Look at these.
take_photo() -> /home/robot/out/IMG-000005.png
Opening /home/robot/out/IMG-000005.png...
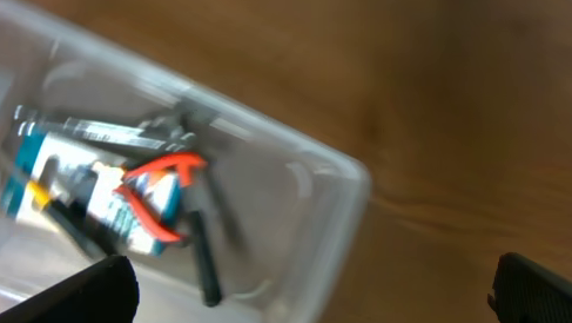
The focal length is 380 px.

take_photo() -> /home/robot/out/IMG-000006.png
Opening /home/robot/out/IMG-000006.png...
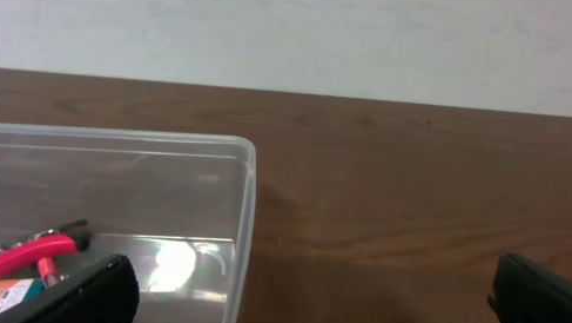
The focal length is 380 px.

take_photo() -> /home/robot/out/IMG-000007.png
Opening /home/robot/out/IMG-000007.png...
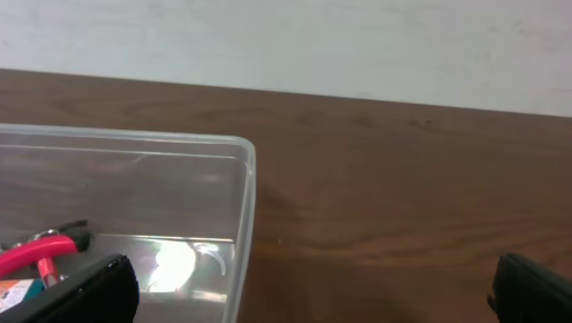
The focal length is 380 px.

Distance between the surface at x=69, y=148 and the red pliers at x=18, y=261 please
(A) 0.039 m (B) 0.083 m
B

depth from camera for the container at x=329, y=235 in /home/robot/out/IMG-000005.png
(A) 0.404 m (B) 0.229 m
A

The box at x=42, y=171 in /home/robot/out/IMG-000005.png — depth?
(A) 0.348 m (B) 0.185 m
A

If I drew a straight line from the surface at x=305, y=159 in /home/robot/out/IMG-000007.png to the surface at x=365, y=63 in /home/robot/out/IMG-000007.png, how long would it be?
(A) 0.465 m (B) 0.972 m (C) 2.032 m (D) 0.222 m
D

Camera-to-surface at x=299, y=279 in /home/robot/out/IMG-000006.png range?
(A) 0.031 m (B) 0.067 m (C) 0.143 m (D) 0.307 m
D

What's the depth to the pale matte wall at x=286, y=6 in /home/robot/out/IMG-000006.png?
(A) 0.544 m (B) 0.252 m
A

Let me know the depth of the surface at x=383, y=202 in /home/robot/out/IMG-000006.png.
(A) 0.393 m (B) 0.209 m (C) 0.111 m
A

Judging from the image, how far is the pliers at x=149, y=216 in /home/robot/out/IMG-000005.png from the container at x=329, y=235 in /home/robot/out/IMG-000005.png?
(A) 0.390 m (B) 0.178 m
B

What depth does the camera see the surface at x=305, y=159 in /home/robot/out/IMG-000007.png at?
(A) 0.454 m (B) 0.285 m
A

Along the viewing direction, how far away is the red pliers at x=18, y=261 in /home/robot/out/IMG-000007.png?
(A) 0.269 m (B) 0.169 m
A

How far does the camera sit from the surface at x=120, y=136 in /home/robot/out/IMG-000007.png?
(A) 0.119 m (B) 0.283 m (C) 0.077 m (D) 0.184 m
B

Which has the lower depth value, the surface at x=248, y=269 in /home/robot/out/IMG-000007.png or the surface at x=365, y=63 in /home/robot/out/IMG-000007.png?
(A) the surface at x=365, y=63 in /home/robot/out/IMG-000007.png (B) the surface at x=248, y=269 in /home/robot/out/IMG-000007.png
B

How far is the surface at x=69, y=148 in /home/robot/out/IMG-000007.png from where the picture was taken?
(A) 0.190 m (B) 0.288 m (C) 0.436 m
B

